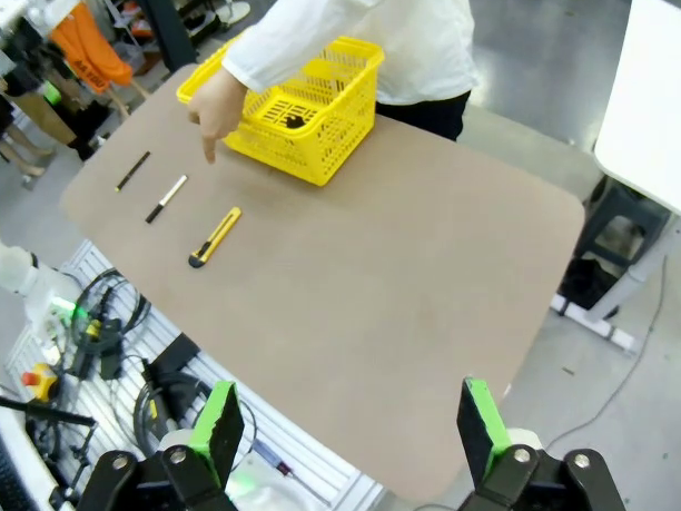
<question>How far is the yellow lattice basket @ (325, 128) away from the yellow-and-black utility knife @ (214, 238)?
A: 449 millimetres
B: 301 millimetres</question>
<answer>B</answer>
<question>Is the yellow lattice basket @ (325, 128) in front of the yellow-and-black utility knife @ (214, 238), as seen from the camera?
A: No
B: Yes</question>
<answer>B</answer>
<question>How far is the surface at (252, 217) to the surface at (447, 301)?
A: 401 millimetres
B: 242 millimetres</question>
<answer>A</answer>
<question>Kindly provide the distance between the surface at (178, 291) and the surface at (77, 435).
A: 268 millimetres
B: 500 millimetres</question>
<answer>B</answer>
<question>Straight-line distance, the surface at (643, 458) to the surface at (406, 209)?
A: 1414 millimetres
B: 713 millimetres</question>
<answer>A</answer>
